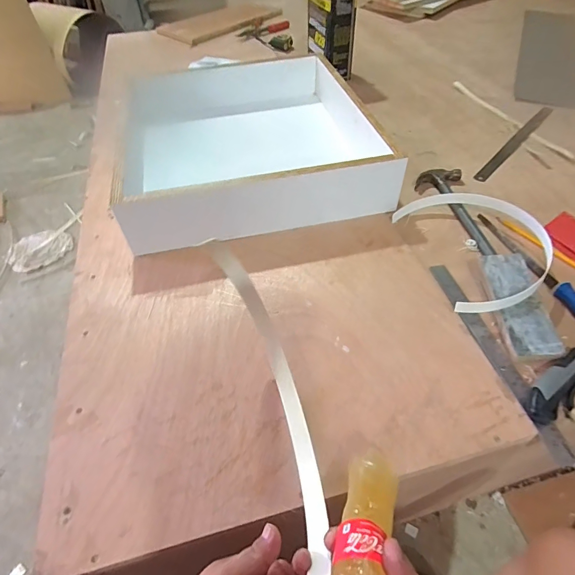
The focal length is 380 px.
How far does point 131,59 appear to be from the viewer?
135.4cm

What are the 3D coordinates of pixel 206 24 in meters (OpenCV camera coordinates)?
(-0.318, -1.035, 1.514)

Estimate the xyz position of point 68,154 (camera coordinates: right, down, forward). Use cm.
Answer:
(-91.8, -55.8, 161.5)

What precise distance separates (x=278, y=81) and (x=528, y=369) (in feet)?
2.857

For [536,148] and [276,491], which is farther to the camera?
[536,148]

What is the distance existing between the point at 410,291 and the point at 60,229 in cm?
119.0

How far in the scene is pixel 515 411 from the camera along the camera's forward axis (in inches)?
19.14

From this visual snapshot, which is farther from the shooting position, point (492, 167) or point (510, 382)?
point (492, 167)

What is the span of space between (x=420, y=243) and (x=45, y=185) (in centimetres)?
139.0

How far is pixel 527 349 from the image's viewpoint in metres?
0.524

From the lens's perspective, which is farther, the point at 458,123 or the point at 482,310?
the point at 458,123

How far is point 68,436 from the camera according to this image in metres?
0.484

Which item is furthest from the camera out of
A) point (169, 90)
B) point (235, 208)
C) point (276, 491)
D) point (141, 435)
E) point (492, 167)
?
point (169, 90)

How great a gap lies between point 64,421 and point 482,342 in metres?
0.582

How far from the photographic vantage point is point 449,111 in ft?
3.290

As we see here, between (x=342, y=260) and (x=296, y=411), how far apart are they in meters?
0.287

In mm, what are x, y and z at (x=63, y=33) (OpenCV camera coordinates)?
(-1102, -1253, 1895)

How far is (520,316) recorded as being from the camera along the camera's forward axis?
550 millimetres

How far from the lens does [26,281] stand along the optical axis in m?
1.177

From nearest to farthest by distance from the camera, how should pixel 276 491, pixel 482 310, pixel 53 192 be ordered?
pixel 276 491
pixel 482 310
pixel 53 192

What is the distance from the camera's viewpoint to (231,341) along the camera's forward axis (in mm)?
576

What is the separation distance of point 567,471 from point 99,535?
85.0cm

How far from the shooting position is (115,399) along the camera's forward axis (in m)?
0.515
